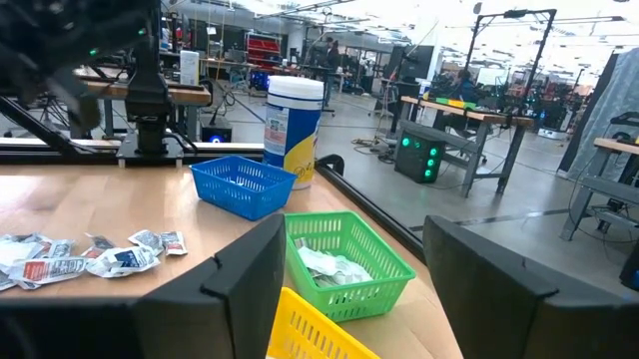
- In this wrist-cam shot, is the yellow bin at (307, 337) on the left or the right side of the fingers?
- Left
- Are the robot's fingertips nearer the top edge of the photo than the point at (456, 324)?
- Yes
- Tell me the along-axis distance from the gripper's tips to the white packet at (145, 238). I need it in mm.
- 278 millimeters
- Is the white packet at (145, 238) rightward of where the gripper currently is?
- No
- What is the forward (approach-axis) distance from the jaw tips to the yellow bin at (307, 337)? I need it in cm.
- 10.9 centimeters
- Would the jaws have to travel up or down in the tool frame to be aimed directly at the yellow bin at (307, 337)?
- Down
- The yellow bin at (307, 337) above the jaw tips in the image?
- No
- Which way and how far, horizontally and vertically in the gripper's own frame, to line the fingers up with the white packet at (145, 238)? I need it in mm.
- Left: 244 millimeters / down: 168 millimeters
